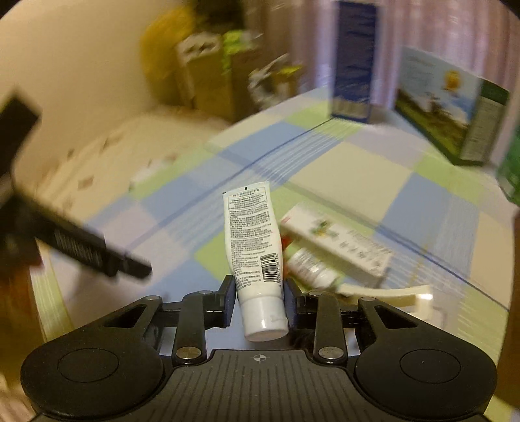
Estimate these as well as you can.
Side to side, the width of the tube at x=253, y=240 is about 34 mm.
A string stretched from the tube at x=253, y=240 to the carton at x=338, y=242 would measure 108 mm.
